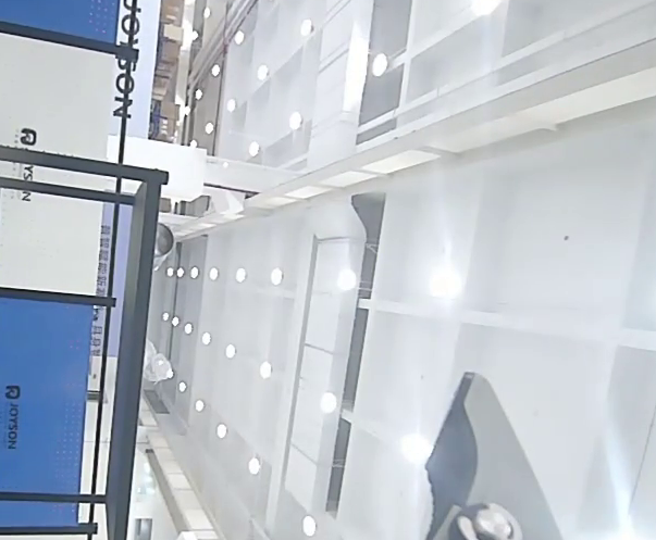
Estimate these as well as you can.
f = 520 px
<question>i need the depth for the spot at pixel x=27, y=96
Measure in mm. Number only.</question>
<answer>2730</answer>
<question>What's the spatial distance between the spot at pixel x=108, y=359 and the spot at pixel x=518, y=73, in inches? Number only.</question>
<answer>146.1</answer>
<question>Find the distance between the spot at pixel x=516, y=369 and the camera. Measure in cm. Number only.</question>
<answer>444.8</answer>
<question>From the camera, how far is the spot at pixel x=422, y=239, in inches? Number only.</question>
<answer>200.6</answer>
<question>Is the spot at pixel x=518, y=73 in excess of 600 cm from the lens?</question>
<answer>No.</answer>
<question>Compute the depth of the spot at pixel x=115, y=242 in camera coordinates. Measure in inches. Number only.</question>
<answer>115.5</answer>
